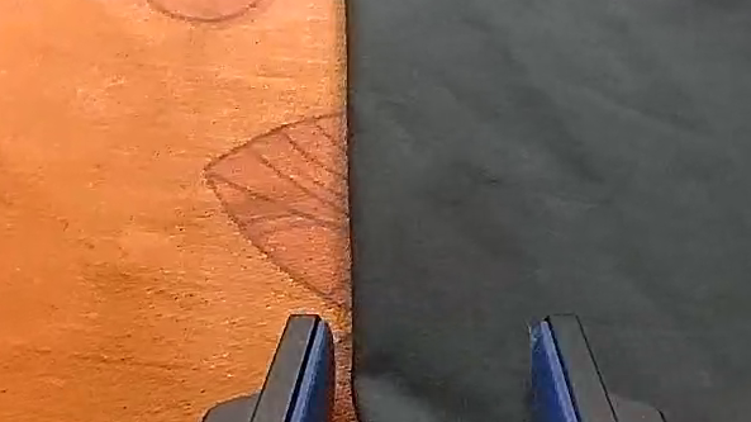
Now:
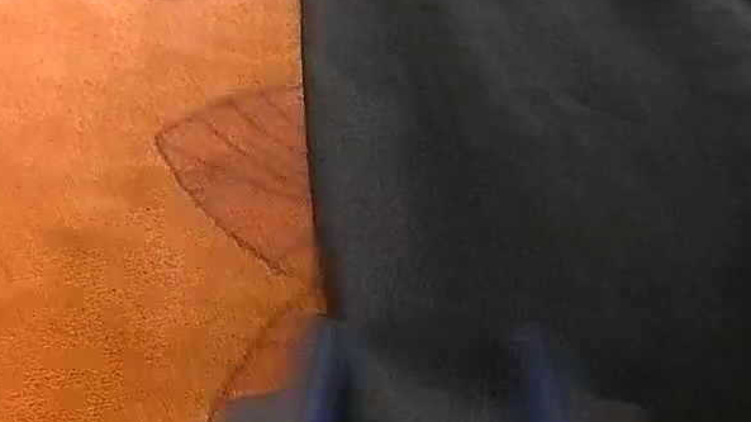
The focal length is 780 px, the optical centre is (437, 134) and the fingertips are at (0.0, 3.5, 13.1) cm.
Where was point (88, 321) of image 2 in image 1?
[136, 361]
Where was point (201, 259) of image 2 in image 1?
[252, 295]
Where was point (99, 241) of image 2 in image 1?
[147, 278]
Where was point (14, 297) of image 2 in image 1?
[62, 338]
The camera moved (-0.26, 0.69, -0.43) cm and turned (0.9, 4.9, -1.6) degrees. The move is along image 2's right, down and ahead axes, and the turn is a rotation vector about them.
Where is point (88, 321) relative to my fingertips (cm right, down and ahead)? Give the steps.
Same point in image 1: (136, 361)
Lens distortion: noticeable, but triangulation still works here
With the camera's turn undone = (136, 361) rotated by (-0.9, -4.9, 1.6) degrees = (48, 374)
Parallax in y = 374 - 321 = 53 px
Pixels from centre = 374 - 134 = 240 px
Depth = (focal length * move down - pixels from centre * move ahead) / parallax = (780 * 0.69 - 240 * (-0.43)) / 53 = (538.2 - (-103.2)) / 53 = 641.4 / 53 = 12.1 cm
Right of the camera ~ -6.0 cm
Down from the camera ~ 3.2 cm
Offset = (right, down, depth) - fingertips = (-6.0, 3.2, 12.1) - (0.0, 3.5, 13.1) = (-6.0, -0.3, -1.0) cm
Would closing now pinch that exact spot? no
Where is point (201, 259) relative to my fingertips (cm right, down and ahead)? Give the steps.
Same point in image 1: (252, 295)
Lens distortion: small
With the camera's turn undone = (252, 295) rotated by (-0.9, -4.9, 1.6) degrees = (174, 306)
Parallax in y = 306 - 259 = 47 px
Pixels from centre = 306 - 134 = 172 px
Depth = (focal length * move down - pixels from centre * move ahead) / parallax = (780 * 0.69 - 172 * (-0.43)) / 47 = (538.2 - (-73.96)) / 47 = 612.16 / 47 = 13.0 cm
Right of the camera ~ -4.1 cm
Down from the camera ~ 2.2 cm
Offset = (right, down, depth) - fingertips = (-4.1, 2.2, 13.0) - (0.0, 3.5, 13.1) = (-4.1, -1.3, -0.1) cm
Would closing now pinch that exact spot? maybe
